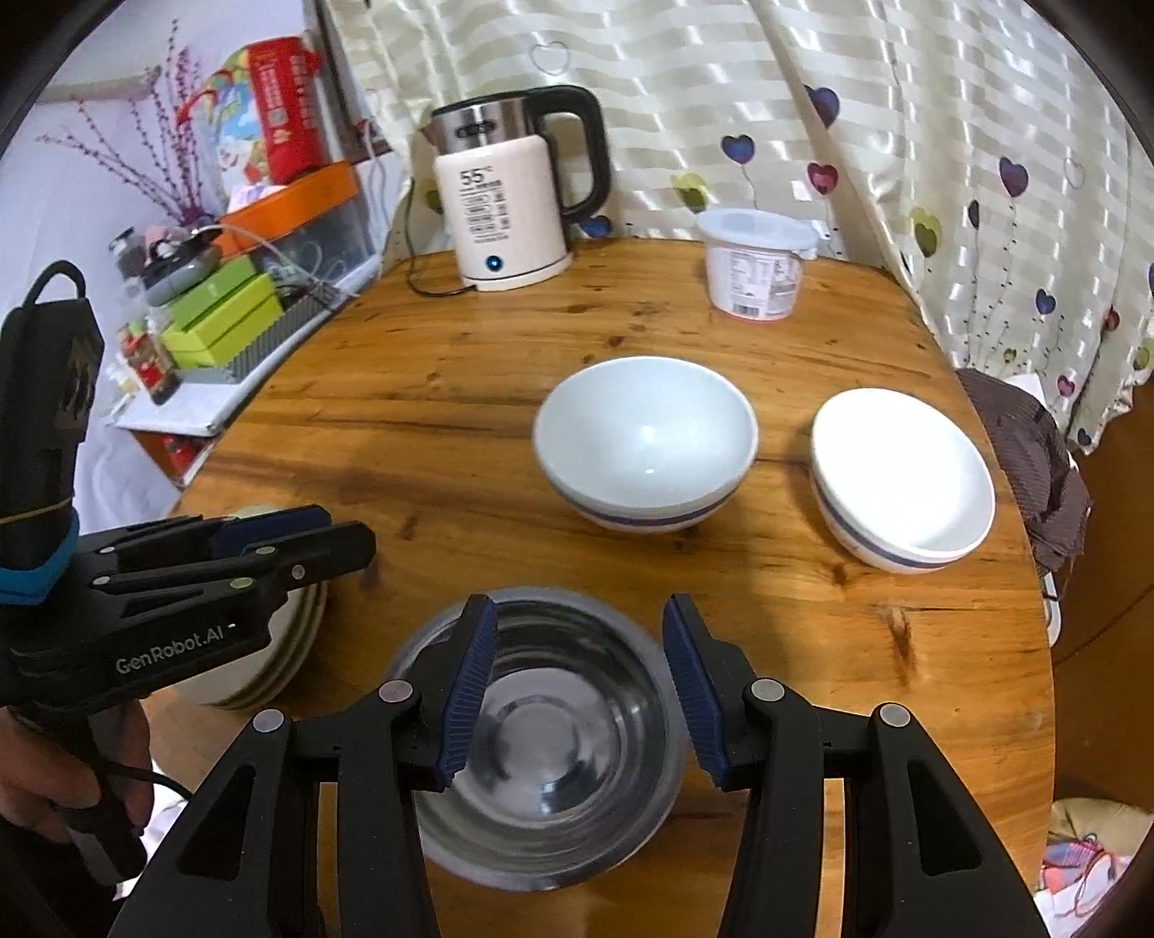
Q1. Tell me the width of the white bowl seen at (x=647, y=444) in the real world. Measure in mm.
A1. 108 millimeters

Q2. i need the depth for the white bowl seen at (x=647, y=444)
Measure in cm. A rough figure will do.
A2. 25 centimeters

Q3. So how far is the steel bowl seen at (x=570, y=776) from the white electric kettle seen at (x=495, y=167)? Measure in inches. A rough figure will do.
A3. 20 inches

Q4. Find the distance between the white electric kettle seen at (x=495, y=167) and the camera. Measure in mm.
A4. 369 millimeters

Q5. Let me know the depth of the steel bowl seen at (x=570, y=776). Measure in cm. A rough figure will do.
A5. 17 centimeters

